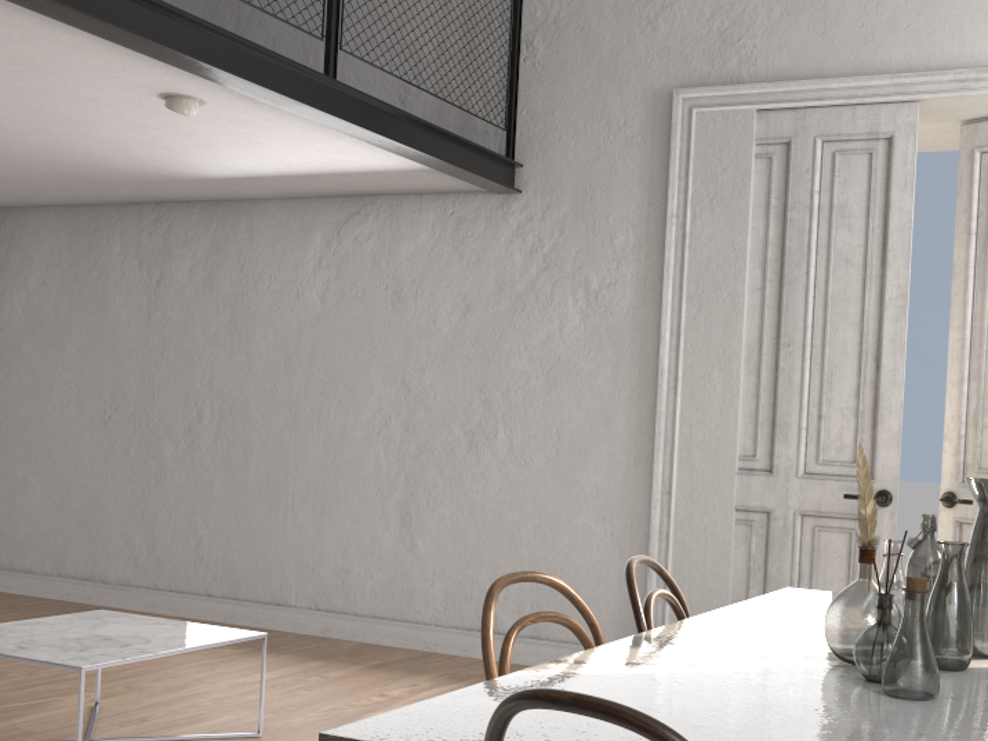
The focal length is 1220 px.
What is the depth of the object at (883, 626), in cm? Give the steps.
Opposite edges: (905, 532), (865, 679)
True size ~ 28.5 cm
Size in the image = sqrt((905 - 865)**2 + (679 - 532)**2) = 152 px
Distance = focal length * true size / size in the image = 1220 * 28.5 / 152 = 228.8 cm
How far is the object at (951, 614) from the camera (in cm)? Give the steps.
Opposite edges: (943, 541), (954, 671)
True size ~ 26.3 cm
Size in the image = sqrt((954 - 943)**2 + (671 - 541)**2) = 130 px
Distance = focal length * true size / size in the image = 1220 * 26.3 / 130 = 246.8 cm
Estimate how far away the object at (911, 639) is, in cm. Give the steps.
Opposite edges: (911, 576), (910, 700)
True size ~ 22.0 cm
Size in the image = sqrt((911 - 910)**2 + (700 - 576)**2) = 124 px
Distance = focal length * true size / size in the image = 1220 * 22.0 / 124 = 216.5 cm
